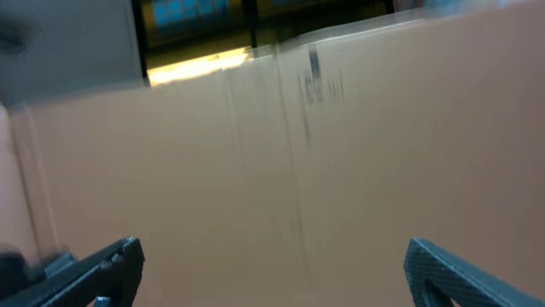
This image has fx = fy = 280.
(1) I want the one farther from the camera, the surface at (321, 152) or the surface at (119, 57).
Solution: the surface at (119, 57)
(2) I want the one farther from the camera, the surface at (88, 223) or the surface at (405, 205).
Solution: the surface at (88, 223)
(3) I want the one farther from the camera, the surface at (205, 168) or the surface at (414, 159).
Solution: the surface at (205, 168)
